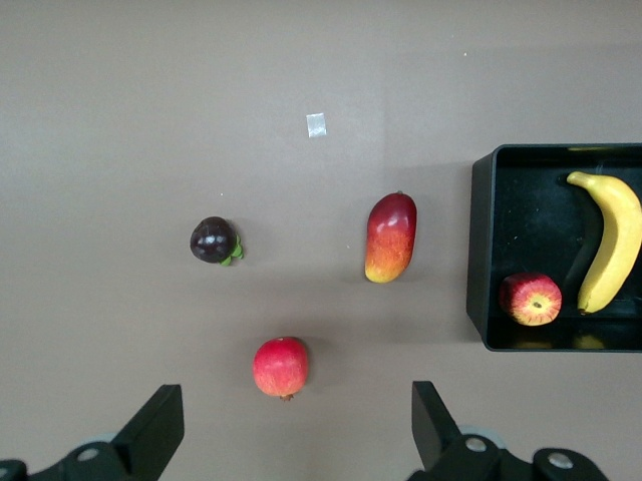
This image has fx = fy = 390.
Prompt: Compute the left/right, up/down and forward/back components of the move to the dark-red-and-yellow mango, in the hand frame. (Unit: centimetres)
Response: 9.7cm to the right / 7.1cm up / 33.1cm forward

Prompt: Should the TCP slide left or right to align with the small dark purple fruit?
Response: left

Prompt: does the plain red pomegranate fall within 65cm of gripper tips
Response: yes

Prompt: Please report the distance between the fingertips and the apple @ column 529, row 295. (Unit: centimetres)
Response: 41.8cm

Prompt: How far up or down in the gripper frame must the TCP shift to be aligned with the small dark purple fruit? (Unit: centimetres)
Response: 3.5cm up

